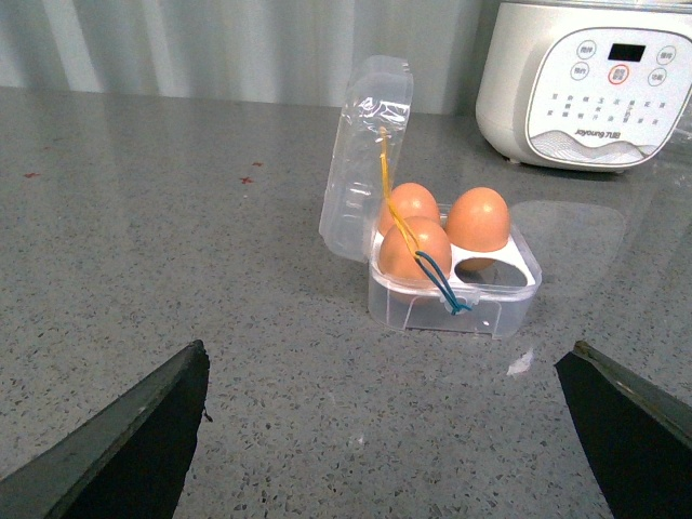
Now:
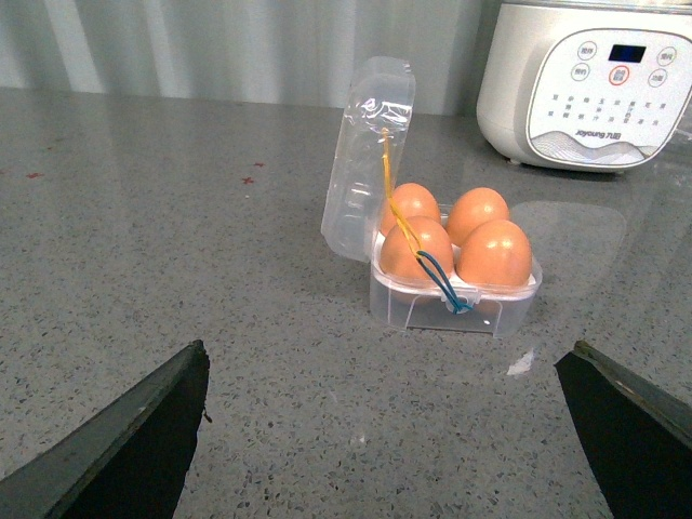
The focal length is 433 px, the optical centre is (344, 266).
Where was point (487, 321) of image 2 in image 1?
[486, 322]
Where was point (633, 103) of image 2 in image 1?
[632, 102]
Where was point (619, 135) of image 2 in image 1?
[618, 134]
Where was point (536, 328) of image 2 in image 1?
[536, 328]
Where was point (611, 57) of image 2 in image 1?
[610, 56]
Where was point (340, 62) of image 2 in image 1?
[338, 61]
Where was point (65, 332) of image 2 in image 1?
[61, 333]
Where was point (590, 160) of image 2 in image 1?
[590, 159]
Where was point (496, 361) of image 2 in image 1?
[495, 362]
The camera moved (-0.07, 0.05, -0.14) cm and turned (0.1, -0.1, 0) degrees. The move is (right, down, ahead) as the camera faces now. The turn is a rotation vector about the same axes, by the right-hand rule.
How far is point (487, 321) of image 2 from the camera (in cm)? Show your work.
Match in image 1: (486, 322)
Lens distortion: small
Without the rotation = (486, 322) rotated by (-0.1, 0.1, 0) degrees = (487, 323)
Disparity in y = 323 - 321 = 2 px, too small to triangulate
Estimated depth ≈ 24.7 cm
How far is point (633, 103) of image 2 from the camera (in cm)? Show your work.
Match in image 1: (632, 102)
Lens distortion: small
Without the rotation = (632, 102) rotated by (-0.1, 0.1, 0) degrees = (633, 103)
Disparity in x = 633 - 633 = 0 px, too small to triangulate
Estimated depth ≈ 42.9 cm
